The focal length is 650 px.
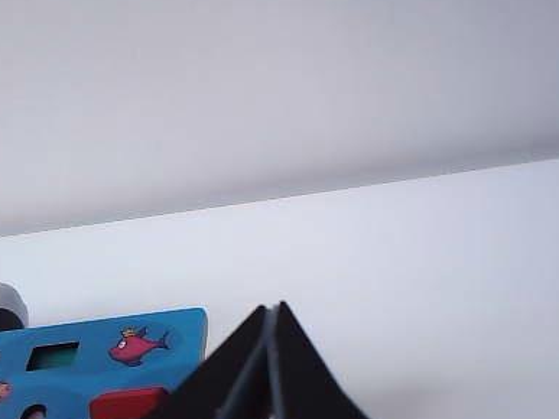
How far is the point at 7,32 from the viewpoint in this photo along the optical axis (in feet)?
1.974

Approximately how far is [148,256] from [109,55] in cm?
18.5

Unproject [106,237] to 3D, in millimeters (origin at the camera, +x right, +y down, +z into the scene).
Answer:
(-164, 27, 634)

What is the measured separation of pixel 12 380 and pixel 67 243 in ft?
1.017

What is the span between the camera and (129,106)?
62.2 centimetres

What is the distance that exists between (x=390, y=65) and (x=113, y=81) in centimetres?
25.3

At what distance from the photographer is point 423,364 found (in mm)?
374

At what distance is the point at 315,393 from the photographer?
0.276 feet

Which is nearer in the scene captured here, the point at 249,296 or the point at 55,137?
the point at 249,296

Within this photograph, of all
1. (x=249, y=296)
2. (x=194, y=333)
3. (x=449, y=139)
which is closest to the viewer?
(x=194, y=333)

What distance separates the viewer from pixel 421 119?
1.926 feet

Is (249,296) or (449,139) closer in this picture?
(249,296)

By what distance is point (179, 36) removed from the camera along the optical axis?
58.1 cm

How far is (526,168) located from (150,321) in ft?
1.198

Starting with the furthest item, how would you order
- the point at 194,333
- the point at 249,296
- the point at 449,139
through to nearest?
the point at 449,139 > the point at 249,296 > the point at 194,333

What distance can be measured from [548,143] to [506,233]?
0.150 meters

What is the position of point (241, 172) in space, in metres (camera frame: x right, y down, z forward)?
(-0.036, -0.036, 0.640)

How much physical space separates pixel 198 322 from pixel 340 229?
0.732ft

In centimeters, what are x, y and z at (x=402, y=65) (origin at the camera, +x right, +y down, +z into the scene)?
(10.7, -12.5, 56.6)

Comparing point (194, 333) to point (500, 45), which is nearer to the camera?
point (194, 333)

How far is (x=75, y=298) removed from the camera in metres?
0.540

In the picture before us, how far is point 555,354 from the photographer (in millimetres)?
357

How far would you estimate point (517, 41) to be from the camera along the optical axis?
541 millimetres
